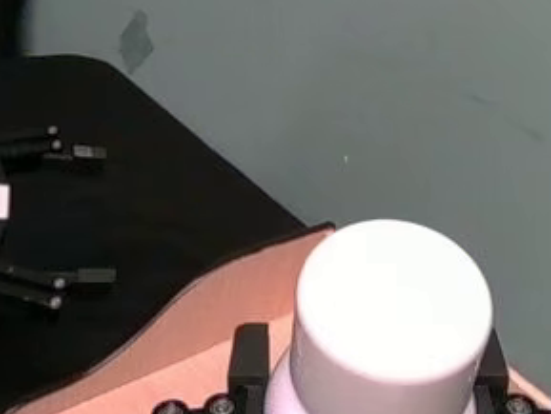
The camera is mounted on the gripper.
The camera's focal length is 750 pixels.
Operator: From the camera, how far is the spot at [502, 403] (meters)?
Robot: 0.145m.
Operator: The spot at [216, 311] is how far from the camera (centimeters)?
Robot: 38.8cm.
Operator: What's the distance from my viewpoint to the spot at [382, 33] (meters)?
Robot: 0.564m.
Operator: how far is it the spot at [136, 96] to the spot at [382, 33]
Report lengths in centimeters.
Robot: 35.4cm.
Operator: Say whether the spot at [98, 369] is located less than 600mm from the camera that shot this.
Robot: Yes.
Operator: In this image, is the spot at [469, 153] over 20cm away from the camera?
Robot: Yes.
